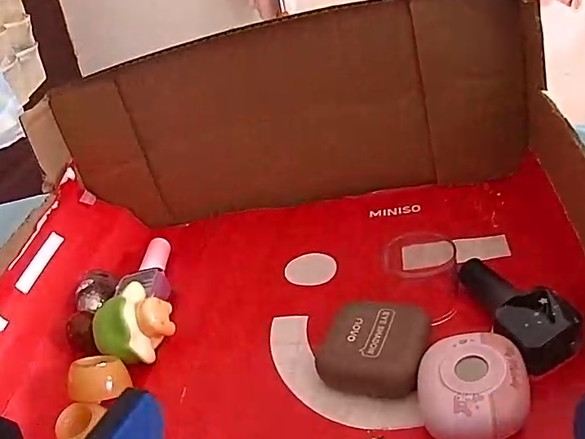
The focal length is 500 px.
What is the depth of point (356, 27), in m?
0.290
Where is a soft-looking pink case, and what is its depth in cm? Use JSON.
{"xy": [471, 379], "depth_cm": 19.1}
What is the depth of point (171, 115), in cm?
32.9
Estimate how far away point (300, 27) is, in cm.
29.0
